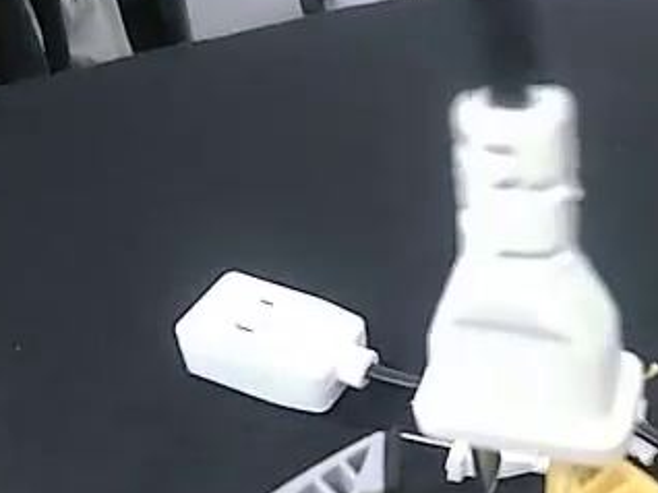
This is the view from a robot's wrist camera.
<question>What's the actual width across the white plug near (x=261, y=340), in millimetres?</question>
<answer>33 mm wide.</answer>
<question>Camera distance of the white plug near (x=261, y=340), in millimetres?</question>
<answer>Approximately 263 mm.</answer>
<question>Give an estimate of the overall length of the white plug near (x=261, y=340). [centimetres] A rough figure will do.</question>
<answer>6 cm.</answer>
